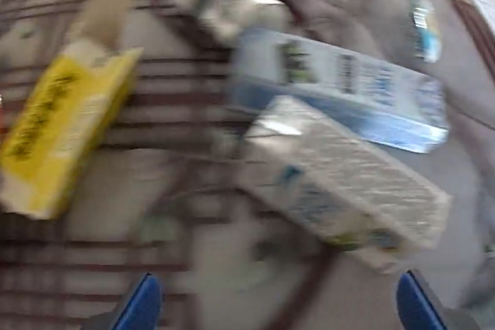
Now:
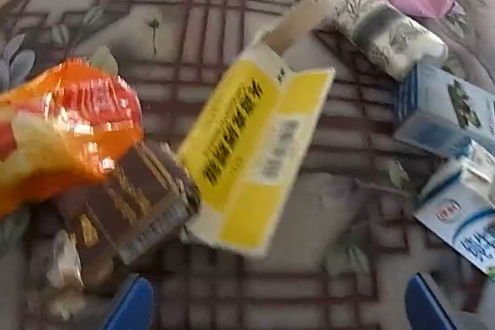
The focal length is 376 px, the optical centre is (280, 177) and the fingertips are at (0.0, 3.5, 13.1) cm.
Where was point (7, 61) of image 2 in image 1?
out of view
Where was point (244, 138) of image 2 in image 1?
[57, 122]
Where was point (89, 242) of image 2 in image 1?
out of view
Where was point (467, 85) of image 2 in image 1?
[312, 44]
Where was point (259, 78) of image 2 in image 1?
[73, 68]
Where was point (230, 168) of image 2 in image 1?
[40, 148]
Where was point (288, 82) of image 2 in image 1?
[107, 67]
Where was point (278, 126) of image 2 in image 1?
[82, 107]
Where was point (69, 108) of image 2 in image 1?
out of view
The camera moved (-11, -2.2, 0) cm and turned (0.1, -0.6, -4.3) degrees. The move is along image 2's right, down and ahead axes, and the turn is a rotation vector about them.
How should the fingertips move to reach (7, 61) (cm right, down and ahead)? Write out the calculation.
In image 1: out of view, so can't triangulate
Depth ≈ 21.2 cm
Right of the camera ≈ -20.1 cm
Down from the camera ≈ -8.6 cm
From the fingertips = (right, down, depth) - fingertips = (-20.1, -8.6, 21.2) - (0.0, 3.5, 13.1) = (-20.1, -12.1, 8.1) cm
Would the fingertips close on that exact spot? no
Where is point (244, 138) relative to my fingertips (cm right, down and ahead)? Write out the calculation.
In image 1: (57, 122)
Lens distortion: too large to triangulate
Depth ≈ 19.2 cm
Right of the camera = (x - centre x) * depth / focal length = (244 - 280) * 19.2 / 376 = -1.8 cm
Down from the camera = (y - centre y) * depth / focal length = (138 - 177) * 19.2 / 376 = -2.0 cm
From the fingertips = (right, down, depth) - fingertips = (-1.8, -2.0, 19.2) - (0.0, 3.5, 13.1) = (-1.8, -5.5, 6.1) cm
Would the fingertips close on that exact spot? no
